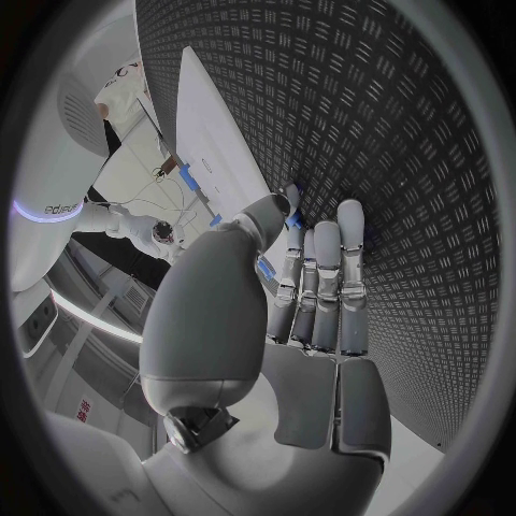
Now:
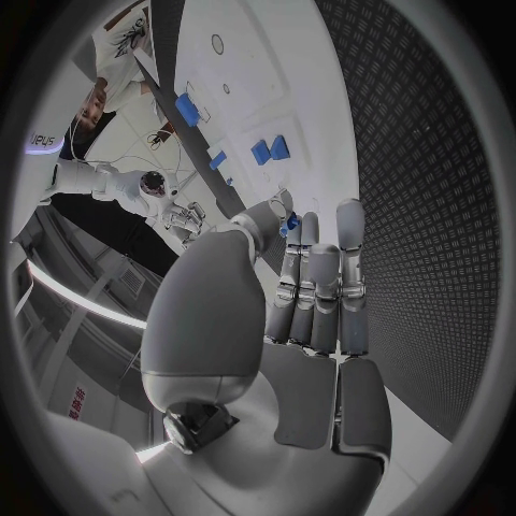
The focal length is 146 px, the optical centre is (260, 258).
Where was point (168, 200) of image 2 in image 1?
[176, 246]
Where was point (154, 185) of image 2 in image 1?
[164, 234]
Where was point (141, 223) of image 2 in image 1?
hidden
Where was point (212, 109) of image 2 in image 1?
[208, 190]
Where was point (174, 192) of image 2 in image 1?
[181, 241]
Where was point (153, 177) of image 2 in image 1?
[163, 227]
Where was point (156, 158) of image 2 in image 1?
[161, 188]
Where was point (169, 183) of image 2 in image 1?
[177, 233]
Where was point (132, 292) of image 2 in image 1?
[136, 309]
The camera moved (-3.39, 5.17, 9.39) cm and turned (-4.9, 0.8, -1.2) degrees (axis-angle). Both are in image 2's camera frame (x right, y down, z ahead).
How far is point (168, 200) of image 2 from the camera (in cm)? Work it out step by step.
Match in image 1: (176, 246)
Lens distortion: too large to triangulate
Depth by eye ~ 32.5 cm
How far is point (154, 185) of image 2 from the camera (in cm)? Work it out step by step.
Match in image 1: (164, 234)
Lens distortion: too large to triangulate
Depth by eye ~ 29.9 cm
